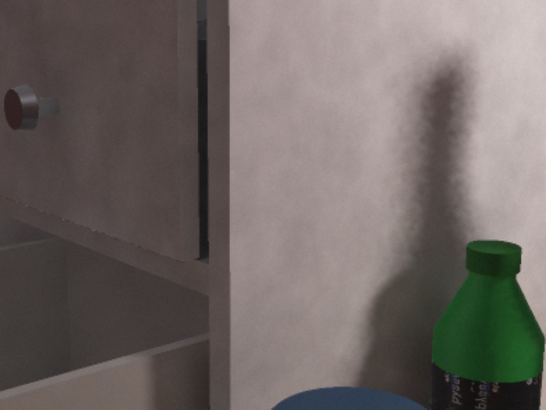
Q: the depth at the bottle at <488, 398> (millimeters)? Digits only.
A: 530
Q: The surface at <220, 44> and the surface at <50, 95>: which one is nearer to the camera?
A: surface at <220, 44>
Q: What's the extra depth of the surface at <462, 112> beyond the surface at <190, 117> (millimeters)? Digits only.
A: 103
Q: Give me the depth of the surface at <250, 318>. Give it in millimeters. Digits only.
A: 486
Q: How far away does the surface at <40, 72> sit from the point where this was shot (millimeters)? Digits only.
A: 565
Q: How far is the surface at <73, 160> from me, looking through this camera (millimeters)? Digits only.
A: 550
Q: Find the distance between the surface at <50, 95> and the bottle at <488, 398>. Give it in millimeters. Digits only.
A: 308
